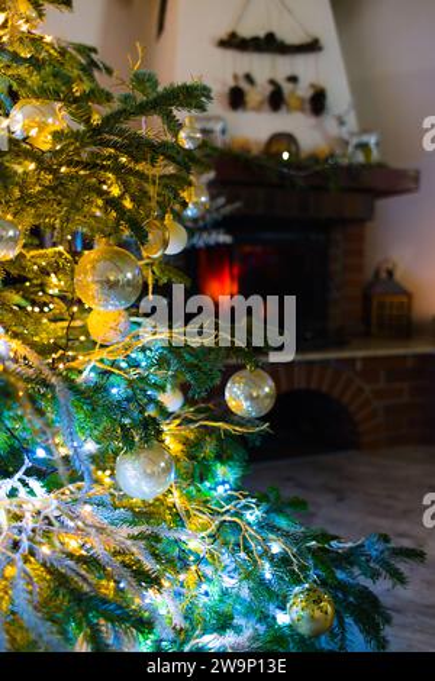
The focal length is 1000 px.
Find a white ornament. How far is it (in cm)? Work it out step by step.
Position in the image: (145, 473)
Edges: (118, 481), (173, 462)
Size in pixels = sqrt((173 - 118)^2 + (481 - 462)^2) = 58 px
Real size: about 7.3 cm
Depth = focal length * real size / size in pixels = 1000 * 7.3 / 58 = 125.9 cm
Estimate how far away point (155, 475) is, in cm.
125.8
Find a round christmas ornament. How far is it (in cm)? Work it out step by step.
Position in the image: (109, 278)
Edges: (76, 270), (141, 287)
Size in pixels = sqrt((141 - 76)^2 + (287 - 270)^2) = 67 px
Real size: about 8.5 cm
Depth = focal length * real size / size in pixels = 1000 * 8.5 / 67 = 126.9 cm
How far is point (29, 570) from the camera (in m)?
1.209
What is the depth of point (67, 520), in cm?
128.1
